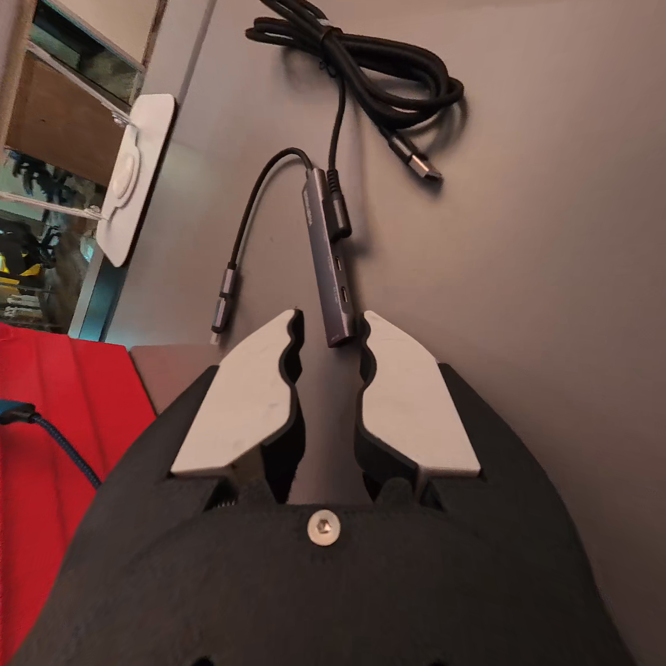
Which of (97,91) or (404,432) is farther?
(97,91)

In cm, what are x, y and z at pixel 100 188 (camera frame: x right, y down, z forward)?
(-205.0, -127.8, 246.6)

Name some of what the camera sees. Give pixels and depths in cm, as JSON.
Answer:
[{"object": "grey counter", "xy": [540, 324], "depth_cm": 10.6}, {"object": "grey hub", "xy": [326, 259], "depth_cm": 15.1}]

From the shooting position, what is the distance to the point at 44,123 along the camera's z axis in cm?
175.7

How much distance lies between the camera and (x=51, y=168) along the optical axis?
13.138ft

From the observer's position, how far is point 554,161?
0.109m

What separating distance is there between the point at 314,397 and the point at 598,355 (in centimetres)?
12.6

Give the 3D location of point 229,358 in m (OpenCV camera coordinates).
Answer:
(-0.036, 0.009, 0.096)

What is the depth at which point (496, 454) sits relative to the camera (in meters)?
0.066

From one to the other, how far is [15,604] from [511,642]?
0.203m

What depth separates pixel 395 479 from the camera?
0.197 ft

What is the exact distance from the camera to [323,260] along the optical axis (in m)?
0.152

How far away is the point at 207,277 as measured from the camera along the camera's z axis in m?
0.247

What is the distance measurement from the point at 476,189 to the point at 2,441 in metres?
0.304

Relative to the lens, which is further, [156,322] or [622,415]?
[156,322]

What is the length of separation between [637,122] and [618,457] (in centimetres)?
11.4

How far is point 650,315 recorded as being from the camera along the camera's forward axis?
0.292 feet
